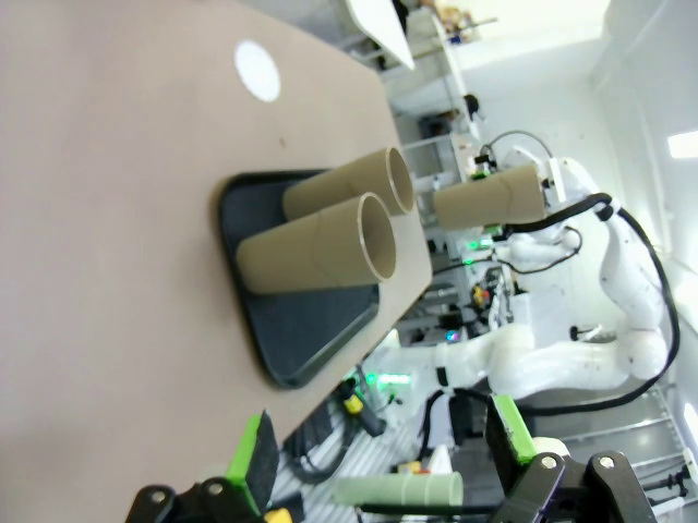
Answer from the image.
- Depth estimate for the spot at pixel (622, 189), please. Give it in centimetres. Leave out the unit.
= 425.6
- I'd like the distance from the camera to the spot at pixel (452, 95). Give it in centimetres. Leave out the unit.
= 388.0
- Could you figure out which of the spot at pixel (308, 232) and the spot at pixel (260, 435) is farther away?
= spot at pixel (308, 232)
